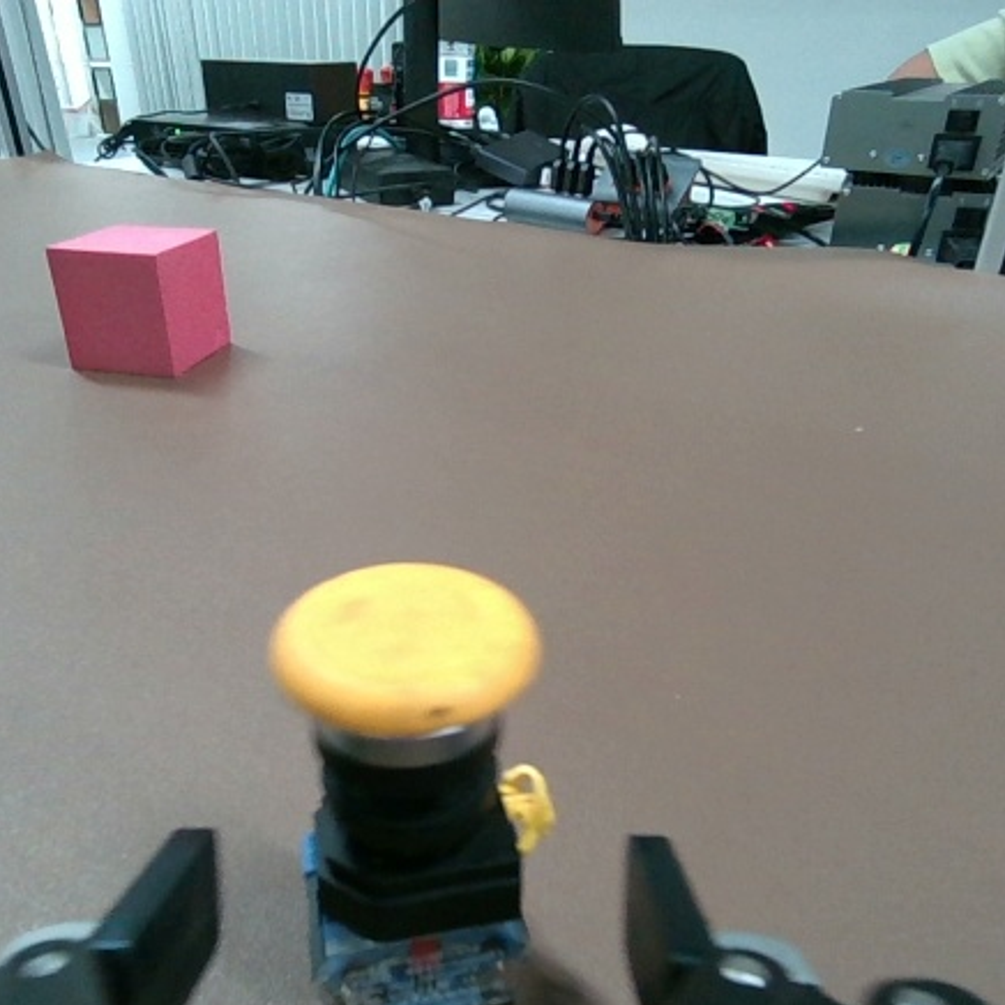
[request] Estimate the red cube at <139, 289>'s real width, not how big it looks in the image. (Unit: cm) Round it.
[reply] 8 cm
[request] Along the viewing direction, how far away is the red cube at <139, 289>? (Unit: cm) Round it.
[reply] 41 cm
